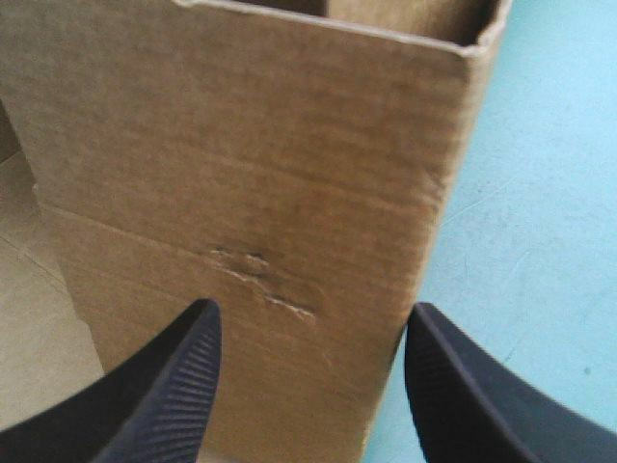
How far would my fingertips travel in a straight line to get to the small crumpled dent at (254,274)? About 2.1 cm from the small crumpled dent at (254,274).
